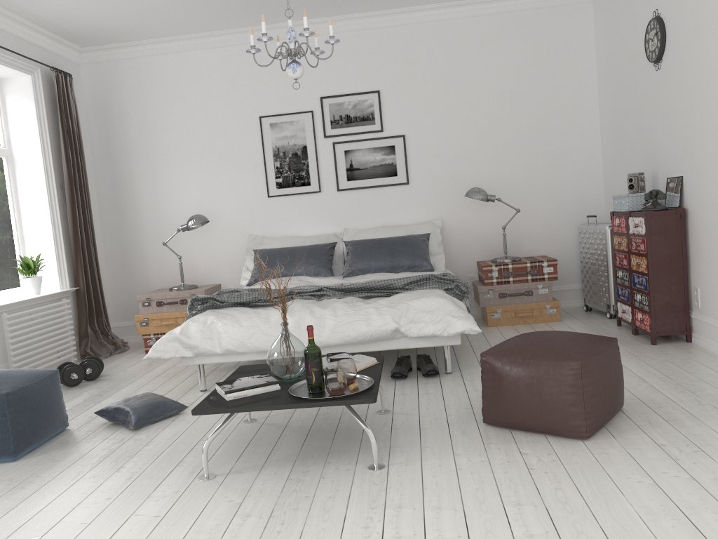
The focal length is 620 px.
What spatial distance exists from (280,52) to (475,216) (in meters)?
3.01

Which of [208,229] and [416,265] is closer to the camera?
[416,265]

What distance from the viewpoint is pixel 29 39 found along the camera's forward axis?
548cm

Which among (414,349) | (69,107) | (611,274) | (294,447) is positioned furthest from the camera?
(69,107)

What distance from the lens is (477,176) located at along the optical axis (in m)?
6.12

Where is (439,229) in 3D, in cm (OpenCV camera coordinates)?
(78, -38, 601)

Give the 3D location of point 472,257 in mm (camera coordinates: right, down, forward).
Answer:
(1129, -122, 6202)

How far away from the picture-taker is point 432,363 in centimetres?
411

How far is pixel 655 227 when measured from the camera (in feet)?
14.0

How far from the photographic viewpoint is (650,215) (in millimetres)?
4267

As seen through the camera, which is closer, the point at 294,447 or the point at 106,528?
the point at 106,528

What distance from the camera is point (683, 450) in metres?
2.57

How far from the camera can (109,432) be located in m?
3.54

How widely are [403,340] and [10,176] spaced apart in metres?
3.99

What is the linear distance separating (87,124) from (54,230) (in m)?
1.34

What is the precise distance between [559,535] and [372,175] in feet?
15.0

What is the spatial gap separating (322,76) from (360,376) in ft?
13.1

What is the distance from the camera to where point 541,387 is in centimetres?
280

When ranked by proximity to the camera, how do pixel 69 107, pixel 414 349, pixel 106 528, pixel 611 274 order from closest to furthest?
pixel 106 528
pixel 414 349
pixel 611 274
pixel 69 107

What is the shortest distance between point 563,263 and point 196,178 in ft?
12.4

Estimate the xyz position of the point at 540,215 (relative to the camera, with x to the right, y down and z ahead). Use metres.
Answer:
(1.79, -0.53, 6.11)

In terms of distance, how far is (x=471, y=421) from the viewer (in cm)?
316
